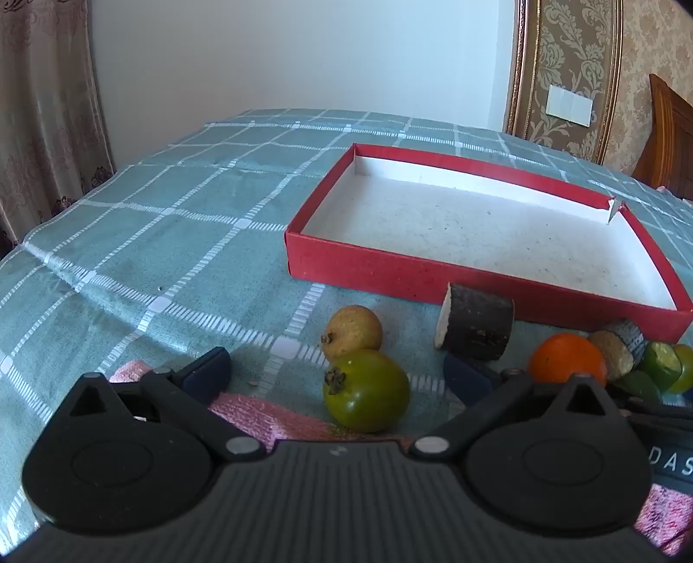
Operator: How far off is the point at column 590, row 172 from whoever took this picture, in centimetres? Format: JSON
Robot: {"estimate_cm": 44.2}
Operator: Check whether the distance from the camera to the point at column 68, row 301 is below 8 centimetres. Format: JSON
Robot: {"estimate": false}
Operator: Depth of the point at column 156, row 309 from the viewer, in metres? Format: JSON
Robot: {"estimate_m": 0.180}
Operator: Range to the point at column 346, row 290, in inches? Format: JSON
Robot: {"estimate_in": 7.8}
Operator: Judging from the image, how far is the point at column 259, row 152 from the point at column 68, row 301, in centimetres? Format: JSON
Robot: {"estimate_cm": 30.1}
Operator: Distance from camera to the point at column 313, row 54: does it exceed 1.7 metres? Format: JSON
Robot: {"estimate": false}
